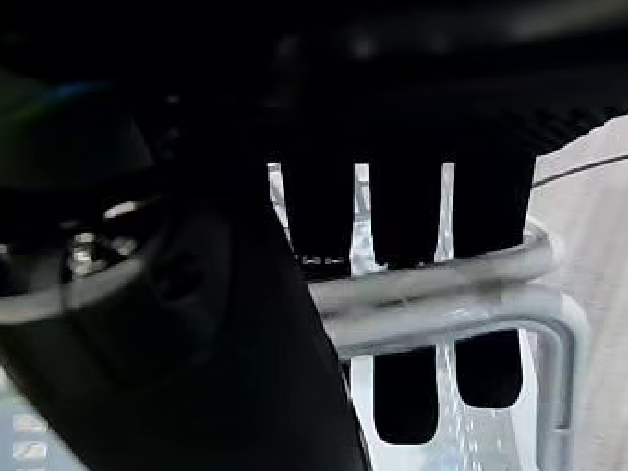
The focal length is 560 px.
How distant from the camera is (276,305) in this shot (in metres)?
0.067

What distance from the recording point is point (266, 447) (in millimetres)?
70

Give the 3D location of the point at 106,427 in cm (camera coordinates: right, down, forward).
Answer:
(-2.4, 2.2, 6.4)

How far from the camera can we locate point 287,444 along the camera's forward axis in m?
0.072

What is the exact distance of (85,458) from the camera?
0.224ft

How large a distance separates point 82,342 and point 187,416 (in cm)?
1.5

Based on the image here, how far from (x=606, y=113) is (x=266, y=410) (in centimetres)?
5.1

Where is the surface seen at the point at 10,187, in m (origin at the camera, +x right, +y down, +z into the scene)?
(-0.031, -0.004, 0.062)

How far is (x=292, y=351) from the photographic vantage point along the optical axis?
69mm

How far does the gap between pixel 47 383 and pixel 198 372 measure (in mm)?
16

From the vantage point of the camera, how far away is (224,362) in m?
0.063

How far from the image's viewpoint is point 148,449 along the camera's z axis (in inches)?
2.61

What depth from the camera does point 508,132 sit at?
64mm

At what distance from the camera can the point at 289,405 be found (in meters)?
0.070

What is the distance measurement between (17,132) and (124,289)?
0.68 inches

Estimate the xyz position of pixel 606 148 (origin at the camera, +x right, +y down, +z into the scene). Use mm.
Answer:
(495, -146, 934)
